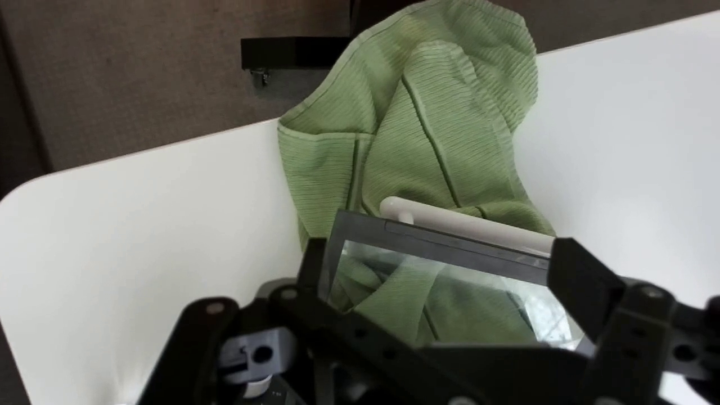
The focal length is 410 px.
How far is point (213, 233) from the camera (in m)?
0.407
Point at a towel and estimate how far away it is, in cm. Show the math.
Pixel: (398, 131)
Edge pixels: (279, 122), (524, 115)
Apparent size = sqrt((524 - 279)^2 + (122 - 115)^2) = 245 px
True size ≈ 23.4 cm
Distance = focal length * true size / apparent size = 410 * 23.4 / 245 = 39.2 cm
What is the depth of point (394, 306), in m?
0.384
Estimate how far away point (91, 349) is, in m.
0.408
